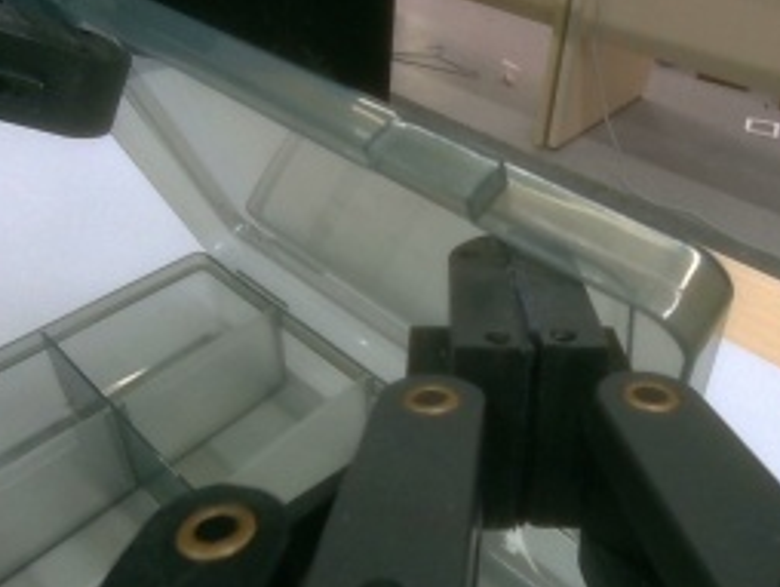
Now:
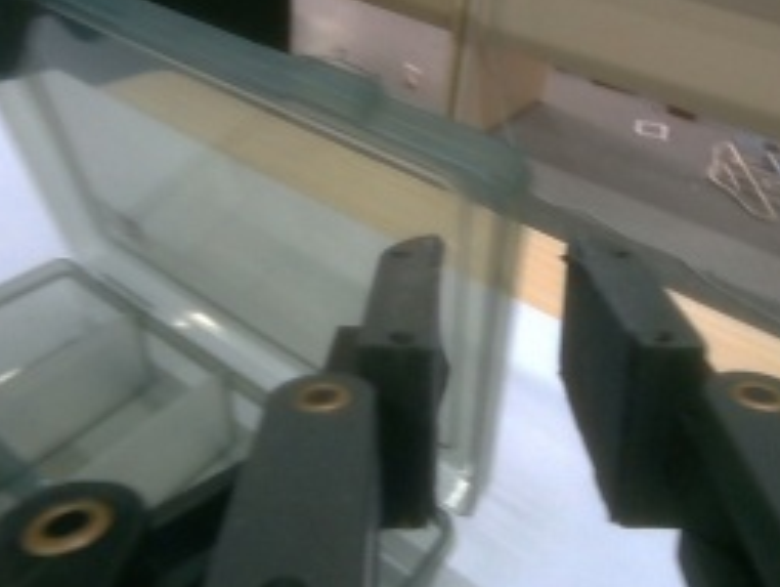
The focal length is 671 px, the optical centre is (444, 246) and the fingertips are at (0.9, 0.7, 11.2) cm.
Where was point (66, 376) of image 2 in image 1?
[205, 373]
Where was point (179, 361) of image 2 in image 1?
[314, 360]
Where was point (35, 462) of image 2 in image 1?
[173, 460]
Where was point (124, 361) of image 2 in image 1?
[260, 358]
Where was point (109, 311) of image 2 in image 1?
[245, 307]
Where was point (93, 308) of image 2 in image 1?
[230, 303]
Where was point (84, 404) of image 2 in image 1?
[221, 401]
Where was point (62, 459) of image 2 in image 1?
[198, 458]
